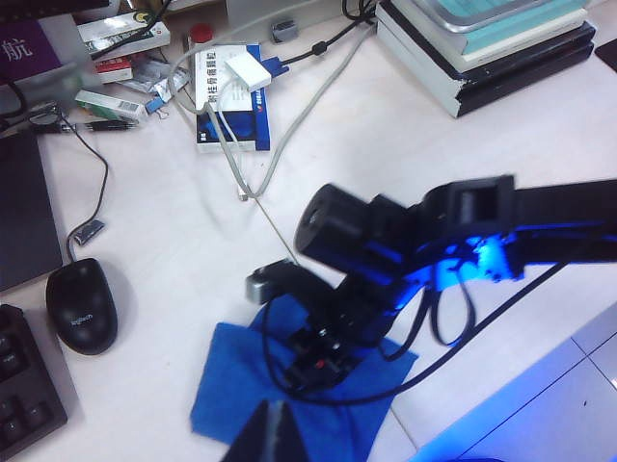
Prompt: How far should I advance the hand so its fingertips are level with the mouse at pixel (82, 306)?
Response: 295 mm

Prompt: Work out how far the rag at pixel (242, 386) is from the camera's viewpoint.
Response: 438 mm

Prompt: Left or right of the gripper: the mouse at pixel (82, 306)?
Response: left

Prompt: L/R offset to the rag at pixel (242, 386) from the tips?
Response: left 67 mm

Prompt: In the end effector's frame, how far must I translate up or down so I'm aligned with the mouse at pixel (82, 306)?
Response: down 209 mm

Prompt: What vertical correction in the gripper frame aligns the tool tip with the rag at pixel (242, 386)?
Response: down 268 mm

